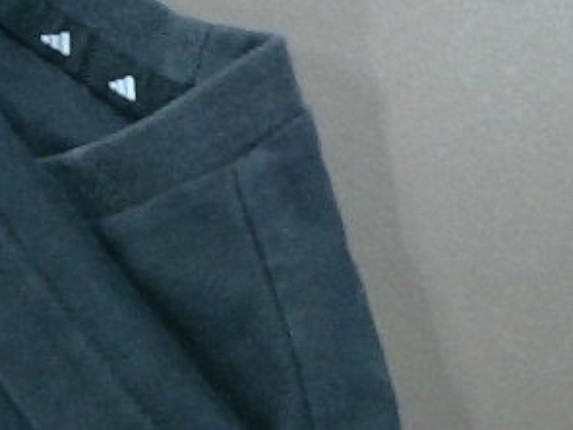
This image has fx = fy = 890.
depth from camera for the point at 289,115
I need it in cm. Number only.
16.9

Distance from camera to the point at 103,97: does it exceed 10 cm? (yes/no)
Yes

Distance of the point at 442,167 from the lens (cm)? Number only.
17.6

Depth estimate for the point at 401,425, please. I need it in cm. Number only.
16.6

Range to the point at 41,45 (cm)? Number only.
18.5

For this image, determine the depth of the point at 287,59. I need it in cm. Number only.
16.9

Say how far the point at 442,167 is from the point at 41,45. I need it in cm. Number only.
8.6

